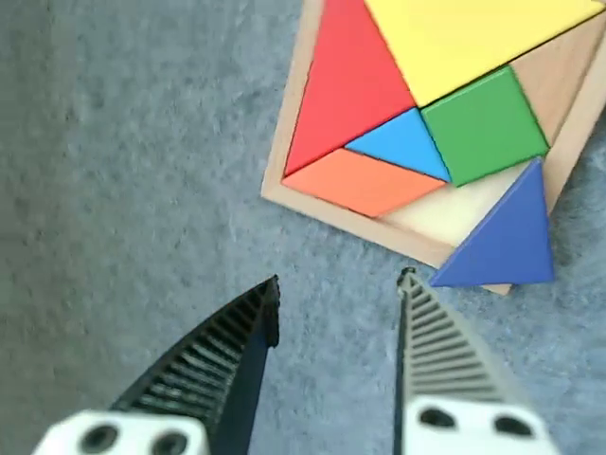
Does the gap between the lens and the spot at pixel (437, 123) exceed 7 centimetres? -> Yes.
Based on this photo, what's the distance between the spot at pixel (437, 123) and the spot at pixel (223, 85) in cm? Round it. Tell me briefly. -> About 11 centimetres, straight-line.
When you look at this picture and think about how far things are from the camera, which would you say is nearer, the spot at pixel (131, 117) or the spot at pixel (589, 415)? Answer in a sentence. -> The spot at pixel (589, 415) is closest.
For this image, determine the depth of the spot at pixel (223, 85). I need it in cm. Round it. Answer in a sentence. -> It's 22 centimetres away.
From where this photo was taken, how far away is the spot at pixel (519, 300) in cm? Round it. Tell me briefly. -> Depth: 19 centimetres.
